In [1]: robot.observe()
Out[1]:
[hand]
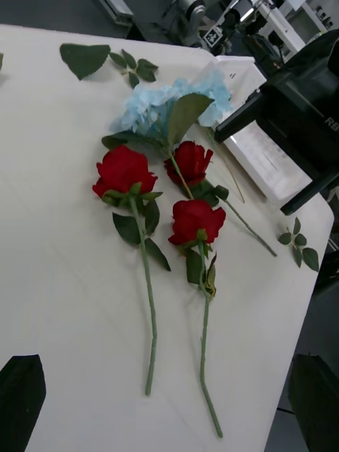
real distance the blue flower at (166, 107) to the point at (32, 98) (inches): 8.0
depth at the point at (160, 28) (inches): 91.0
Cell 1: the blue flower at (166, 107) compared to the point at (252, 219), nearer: blue flower at (166, 107)
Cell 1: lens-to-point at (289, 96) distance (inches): 10.0
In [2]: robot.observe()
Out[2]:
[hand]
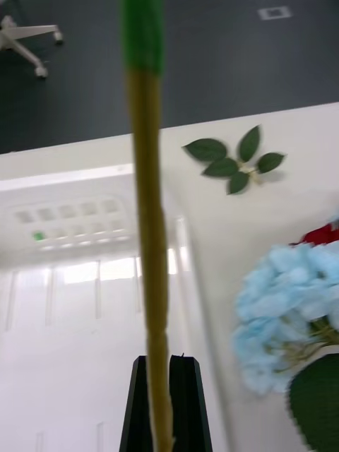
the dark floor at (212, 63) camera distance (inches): 71.8
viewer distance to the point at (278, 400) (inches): 11.4
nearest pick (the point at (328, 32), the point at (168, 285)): point at (168, 285)
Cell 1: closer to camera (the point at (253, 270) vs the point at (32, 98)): point at (32, 98)
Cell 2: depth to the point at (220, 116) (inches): 62.4
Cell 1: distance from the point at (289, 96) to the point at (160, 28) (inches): 101.5
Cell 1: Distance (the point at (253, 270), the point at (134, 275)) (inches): 10.2
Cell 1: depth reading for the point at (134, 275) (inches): 14.4
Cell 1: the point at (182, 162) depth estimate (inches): 19.1
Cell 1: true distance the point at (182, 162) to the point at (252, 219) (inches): 8.7
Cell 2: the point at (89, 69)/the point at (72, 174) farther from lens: point at (89, 69)
